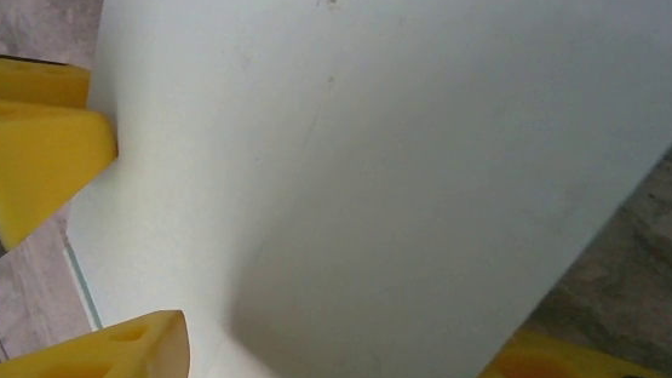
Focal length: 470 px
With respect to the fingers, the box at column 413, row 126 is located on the right.
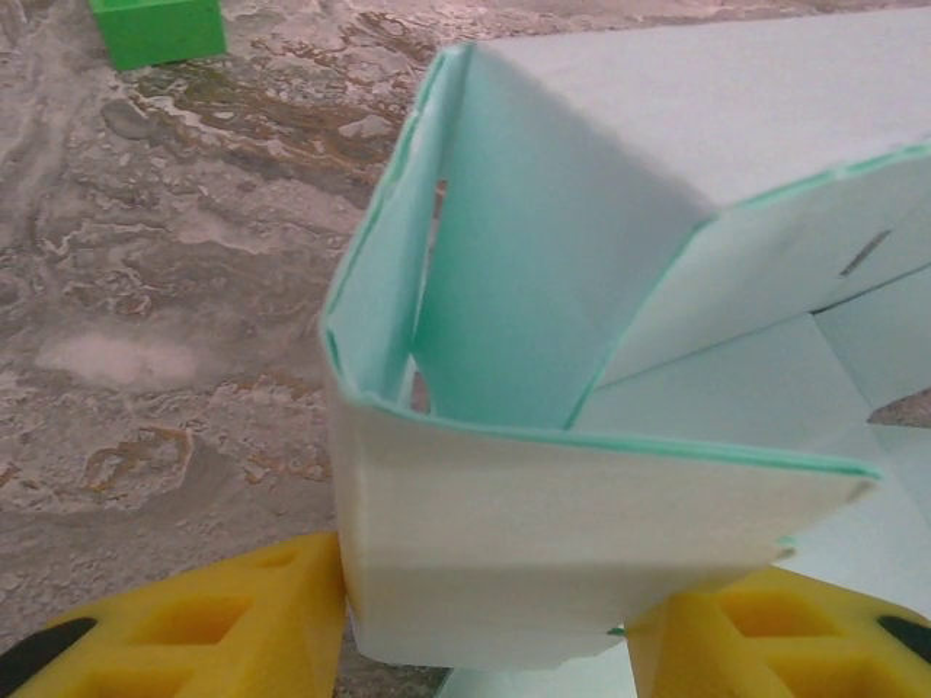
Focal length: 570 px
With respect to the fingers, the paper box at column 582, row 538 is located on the right.
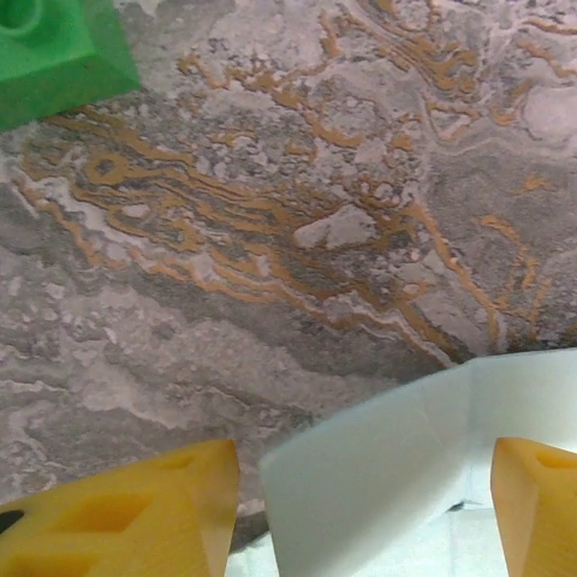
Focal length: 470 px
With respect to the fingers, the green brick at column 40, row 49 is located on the left.
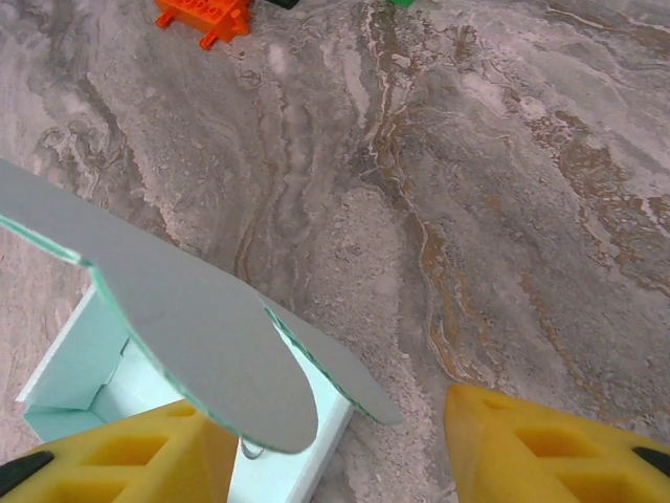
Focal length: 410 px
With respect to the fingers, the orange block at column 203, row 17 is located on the left.
